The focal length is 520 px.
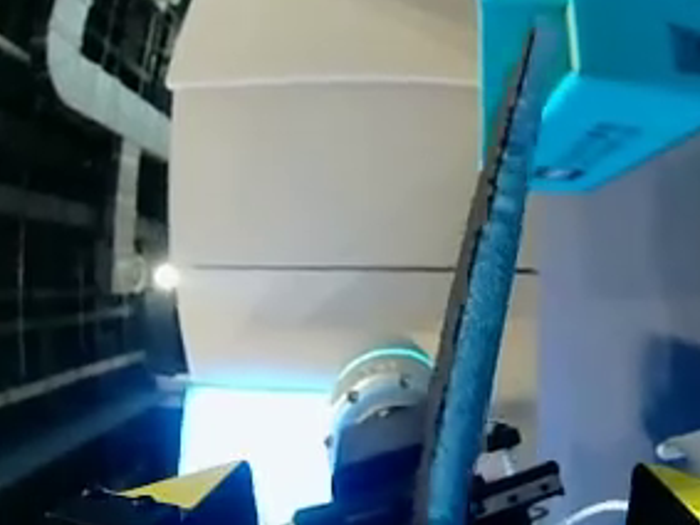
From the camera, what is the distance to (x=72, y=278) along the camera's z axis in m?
5.689

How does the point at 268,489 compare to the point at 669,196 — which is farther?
the point at 268,489

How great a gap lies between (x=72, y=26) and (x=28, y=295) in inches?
118.15

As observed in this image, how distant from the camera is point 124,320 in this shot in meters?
6.613

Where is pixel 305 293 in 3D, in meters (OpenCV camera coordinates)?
(-0.168, 0.114, 1.952)

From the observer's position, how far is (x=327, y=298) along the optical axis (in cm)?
194.6

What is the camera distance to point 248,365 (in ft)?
6.685

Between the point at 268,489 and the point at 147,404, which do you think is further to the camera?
the point at 147,404

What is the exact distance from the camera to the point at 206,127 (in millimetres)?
1857

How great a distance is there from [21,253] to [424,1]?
4.992 meters

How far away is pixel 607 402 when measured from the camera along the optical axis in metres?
0.560

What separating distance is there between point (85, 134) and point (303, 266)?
196.94 inches

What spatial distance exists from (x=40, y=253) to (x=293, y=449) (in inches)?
186.66

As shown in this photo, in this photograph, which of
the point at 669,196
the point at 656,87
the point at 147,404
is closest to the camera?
the point at 656,87

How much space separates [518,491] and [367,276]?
1.712 metres

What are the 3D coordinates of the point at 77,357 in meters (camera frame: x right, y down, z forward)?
(-3.432, 1.121, 5.797)

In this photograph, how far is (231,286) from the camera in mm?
1978

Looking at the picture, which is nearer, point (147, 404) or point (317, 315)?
point (317, 315)

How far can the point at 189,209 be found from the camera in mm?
1931

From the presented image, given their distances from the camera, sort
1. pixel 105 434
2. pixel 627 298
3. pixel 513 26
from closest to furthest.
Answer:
pixel 627 298 → pixel 513 26 → pixel 105 434

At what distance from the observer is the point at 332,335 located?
197.2 cm

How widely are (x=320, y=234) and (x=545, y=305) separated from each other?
1.165 metres

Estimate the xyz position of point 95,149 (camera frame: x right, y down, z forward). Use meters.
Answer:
(-3.191, -1.375, 5.810)
